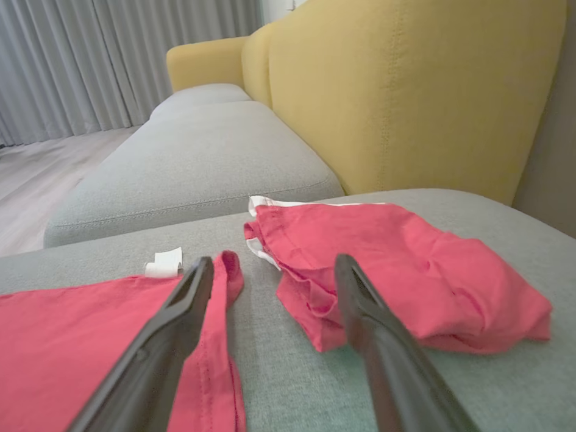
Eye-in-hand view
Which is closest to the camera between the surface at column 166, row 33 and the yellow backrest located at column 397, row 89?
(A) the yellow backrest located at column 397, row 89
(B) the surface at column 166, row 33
(A)
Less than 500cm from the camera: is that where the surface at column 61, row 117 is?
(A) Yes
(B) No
(A)
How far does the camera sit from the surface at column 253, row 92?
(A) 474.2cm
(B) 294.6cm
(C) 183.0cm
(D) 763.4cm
(C)
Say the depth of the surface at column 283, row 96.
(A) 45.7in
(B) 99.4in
(A)
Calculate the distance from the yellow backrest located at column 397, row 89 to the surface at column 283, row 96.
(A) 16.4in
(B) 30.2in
(B)
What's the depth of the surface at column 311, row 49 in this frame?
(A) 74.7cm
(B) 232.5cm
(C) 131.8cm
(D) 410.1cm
(A)
